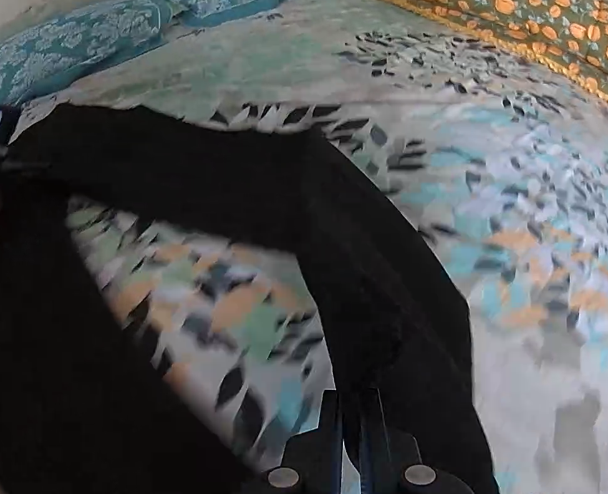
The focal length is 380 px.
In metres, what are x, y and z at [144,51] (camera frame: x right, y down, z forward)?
(-0.401, -0.493, 0.805)

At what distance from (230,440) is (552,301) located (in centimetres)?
29.8

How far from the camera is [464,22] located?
2.755 ft

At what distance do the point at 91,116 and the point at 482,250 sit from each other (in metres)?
0.62

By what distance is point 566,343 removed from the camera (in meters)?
0.27

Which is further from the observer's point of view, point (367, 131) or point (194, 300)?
point (367, 131)

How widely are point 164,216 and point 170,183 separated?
4.7cm

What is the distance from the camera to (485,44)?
2.668 ft

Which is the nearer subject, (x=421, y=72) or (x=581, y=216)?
(x=581, y=216)

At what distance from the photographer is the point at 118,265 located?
1.115 ft

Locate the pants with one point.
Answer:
[385,261]

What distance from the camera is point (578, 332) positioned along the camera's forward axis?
272 mm

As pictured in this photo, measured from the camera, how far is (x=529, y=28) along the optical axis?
699 mm

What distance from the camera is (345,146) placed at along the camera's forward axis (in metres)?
0.46

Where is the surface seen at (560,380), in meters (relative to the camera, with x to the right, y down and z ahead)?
(0.206, 0.102, 0.244)

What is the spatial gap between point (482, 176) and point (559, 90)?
0.47 m

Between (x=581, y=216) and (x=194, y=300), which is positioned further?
(x=581, y=216)

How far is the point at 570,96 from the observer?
62.4cm
